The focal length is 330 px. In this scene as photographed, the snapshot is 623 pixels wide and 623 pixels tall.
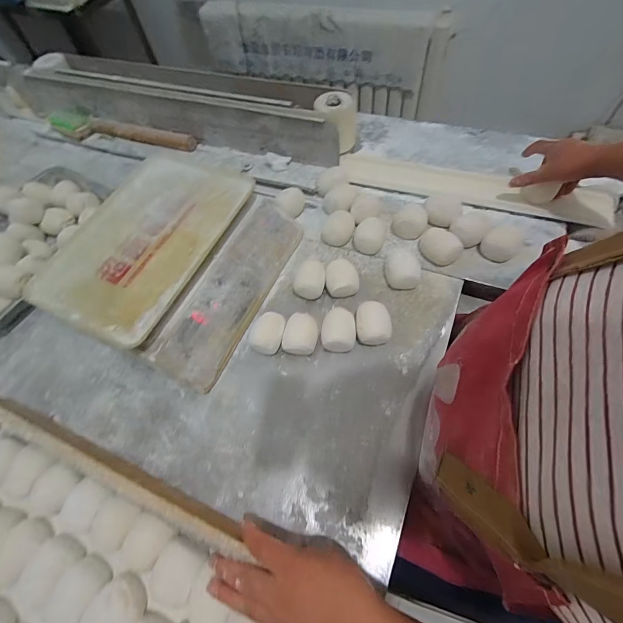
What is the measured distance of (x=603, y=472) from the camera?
0.20 metres

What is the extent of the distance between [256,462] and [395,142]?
69.5 cm

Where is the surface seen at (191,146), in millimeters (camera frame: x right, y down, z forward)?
(-275, -379, 764)

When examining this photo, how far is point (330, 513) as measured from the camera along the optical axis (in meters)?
0.41

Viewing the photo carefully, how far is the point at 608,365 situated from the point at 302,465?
0.35 metres

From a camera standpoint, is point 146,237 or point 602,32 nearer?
point 146,237

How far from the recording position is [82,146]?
0.82 meters

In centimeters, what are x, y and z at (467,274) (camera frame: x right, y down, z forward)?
(25.8, -6.2, 54.9)

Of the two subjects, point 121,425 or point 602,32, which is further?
point 602,32

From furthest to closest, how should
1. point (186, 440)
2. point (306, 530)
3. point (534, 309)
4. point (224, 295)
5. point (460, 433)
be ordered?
point (224, 295) > point (186, 440) > point (306, 530) > point (460, 433) > point (534, 309)

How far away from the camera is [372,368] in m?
0.49

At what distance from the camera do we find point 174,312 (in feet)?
1.55

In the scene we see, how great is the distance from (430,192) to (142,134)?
68.0cm

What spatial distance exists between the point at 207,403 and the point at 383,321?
284 mm

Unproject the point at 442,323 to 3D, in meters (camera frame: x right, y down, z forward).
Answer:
(0.202, 0.018, 0.515)

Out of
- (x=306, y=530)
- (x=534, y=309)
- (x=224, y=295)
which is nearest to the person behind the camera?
(x=534, y=309)

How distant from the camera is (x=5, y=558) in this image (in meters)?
0.39

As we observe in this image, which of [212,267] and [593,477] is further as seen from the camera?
[212,267]

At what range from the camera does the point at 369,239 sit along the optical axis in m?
0.57

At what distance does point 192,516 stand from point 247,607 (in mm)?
101

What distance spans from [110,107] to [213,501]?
0.90 meters

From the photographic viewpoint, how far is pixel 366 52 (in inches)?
47.26

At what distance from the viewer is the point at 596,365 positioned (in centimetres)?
22.5
